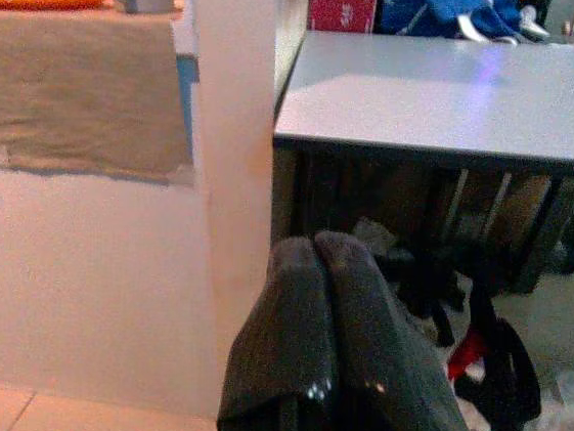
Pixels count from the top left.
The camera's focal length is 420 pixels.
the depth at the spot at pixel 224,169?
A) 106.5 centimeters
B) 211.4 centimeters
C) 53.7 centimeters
C) 53.7 centimeters
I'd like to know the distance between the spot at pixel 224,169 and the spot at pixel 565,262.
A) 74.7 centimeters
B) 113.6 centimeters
B) 113.6 centimeters
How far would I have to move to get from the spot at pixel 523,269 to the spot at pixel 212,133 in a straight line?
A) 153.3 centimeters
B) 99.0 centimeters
B) 99.0 centimeters
